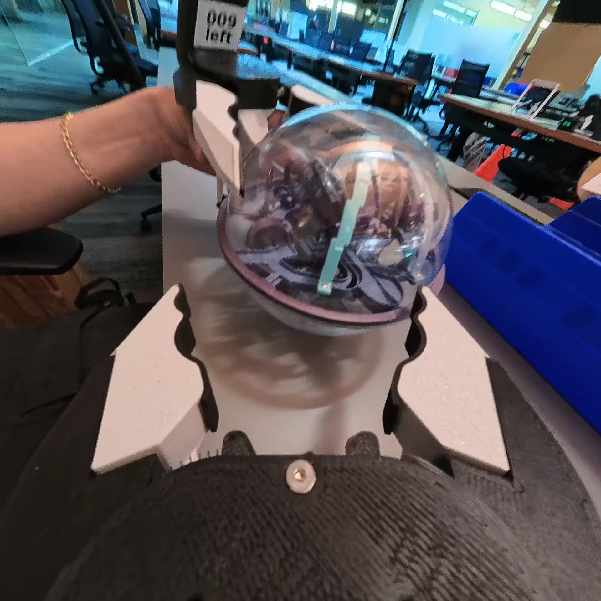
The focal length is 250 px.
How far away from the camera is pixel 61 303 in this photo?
696mm

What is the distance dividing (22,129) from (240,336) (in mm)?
294

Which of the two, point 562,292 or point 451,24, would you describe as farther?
point 451,24

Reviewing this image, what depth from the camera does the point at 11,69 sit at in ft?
10.242

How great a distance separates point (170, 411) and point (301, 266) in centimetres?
8.7

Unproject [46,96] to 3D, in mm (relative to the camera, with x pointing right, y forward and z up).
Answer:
(-2708, 2688, 2171)

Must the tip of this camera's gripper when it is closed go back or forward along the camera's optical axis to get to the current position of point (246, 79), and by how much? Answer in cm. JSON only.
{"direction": "forward", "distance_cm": 3.6}

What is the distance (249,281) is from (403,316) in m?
0.084

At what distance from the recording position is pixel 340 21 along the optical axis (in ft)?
16.090

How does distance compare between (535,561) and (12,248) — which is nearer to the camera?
(535,561)

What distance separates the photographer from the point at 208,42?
198 millimetres

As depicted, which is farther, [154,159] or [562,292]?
[154,159]

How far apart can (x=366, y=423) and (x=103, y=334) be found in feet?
0.862

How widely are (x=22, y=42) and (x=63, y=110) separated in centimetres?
252.1

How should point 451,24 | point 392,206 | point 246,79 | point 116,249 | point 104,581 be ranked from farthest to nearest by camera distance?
point 451,24 → point 116,249 → point 246,79 → point 392,206 → point 104,581

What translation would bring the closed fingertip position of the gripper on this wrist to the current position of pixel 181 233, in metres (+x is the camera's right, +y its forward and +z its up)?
(-0.137, 0.138, 0.063)

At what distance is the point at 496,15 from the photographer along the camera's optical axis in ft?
14.924

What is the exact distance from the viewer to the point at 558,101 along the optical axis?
429.3 centimetres

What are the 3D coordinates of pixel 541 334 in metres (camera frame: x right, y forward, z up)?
(0.218, 0.228, -0.030)

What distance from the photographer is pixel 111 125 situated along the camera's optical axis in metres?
0.247

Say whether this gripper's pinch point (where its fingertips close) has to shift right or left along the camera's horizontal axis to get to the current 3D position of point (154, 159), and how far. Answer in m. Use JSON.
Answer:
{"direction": "left", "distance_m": 0.156}

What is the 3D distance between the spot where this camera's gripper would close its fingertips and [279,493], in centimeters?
11.7

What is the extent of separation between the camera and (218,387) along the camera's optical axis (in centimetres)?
17.8

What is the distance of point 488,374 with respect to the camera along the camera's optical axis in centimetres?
7.6

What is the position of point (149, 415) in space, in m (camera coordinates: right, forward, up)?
(-0.038, 0.064, -0.029)

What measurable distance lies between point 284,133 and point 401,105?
4.106 meters

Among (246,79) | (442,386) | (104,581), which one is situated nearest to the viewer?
(104,581)
